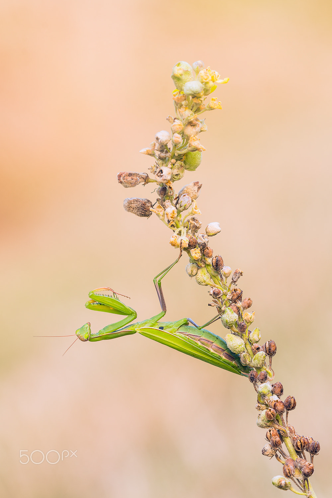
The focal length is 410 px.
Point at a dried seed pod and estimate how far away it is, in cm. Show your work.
Location: (131, 179)
Edge pixels: (117, 179), (148, 177)
Apparent span = √((148 - 117)² + (179 - 177)²) = 31 px
Physical span ≈ 1.1 cm
Distance = focal length × physical span / apparent span = 410 × 1.1 / 31 = 14.5 cm
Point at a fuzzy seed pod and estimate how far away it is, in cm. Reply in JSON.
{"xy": [181, 74], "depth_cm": 13.4}
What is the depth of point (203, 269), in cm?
15.1
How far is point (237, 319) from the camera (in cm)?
14.9
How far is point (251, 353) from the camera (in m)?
0.151
